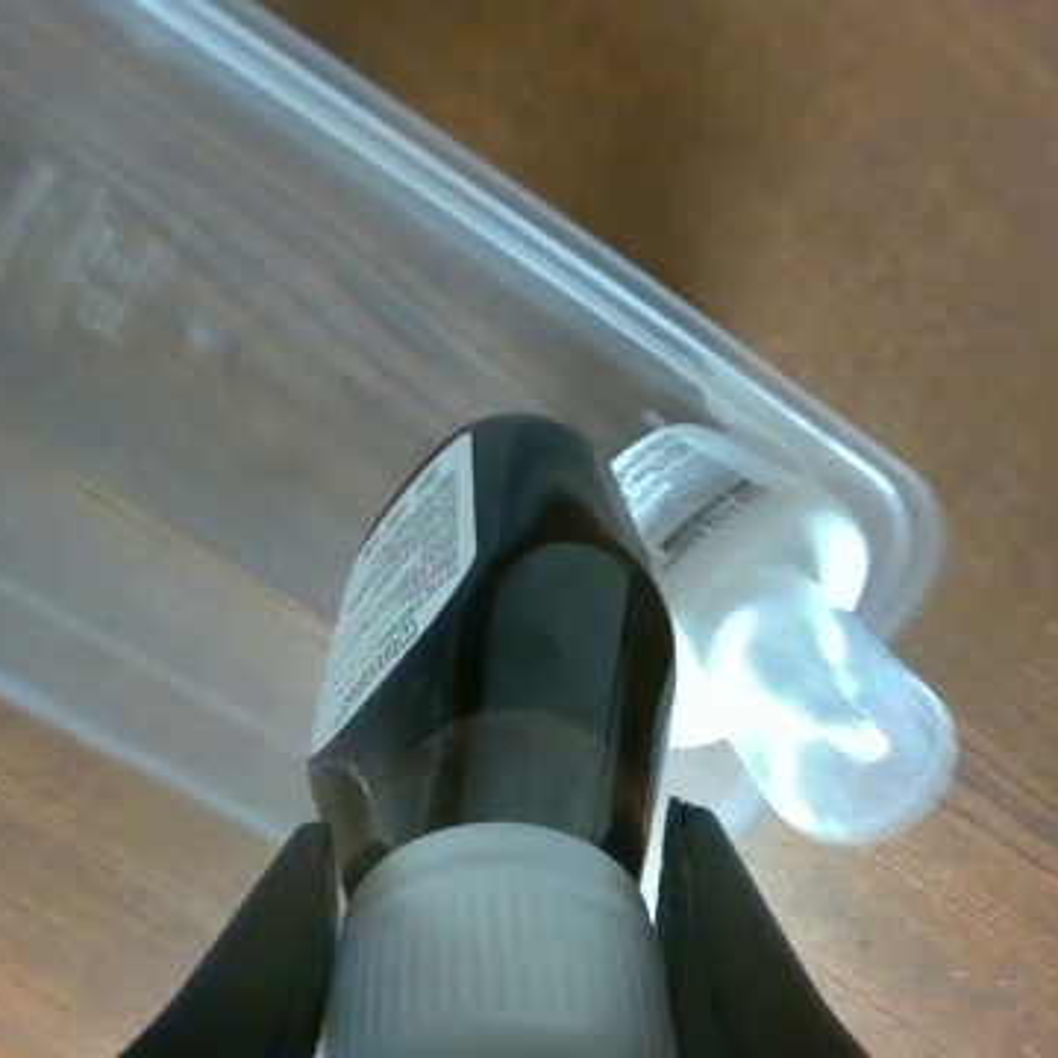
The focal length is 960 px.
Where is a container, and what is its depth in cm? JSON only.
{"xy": [24, 295], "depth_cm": 26.5}
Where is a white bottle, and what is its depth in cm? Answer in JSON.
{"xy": [794, 689], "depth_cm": 15.5}
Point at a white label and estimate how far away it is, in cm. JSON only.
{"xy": [424, 542], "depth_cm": 12.5}
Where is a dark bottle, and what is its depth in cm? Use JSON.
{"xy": [501, 659], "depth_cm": 10.1}
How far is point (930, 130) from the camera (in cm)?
26.3
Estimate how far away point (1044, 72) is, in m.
0.260
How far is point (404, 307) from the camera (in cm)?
27.0
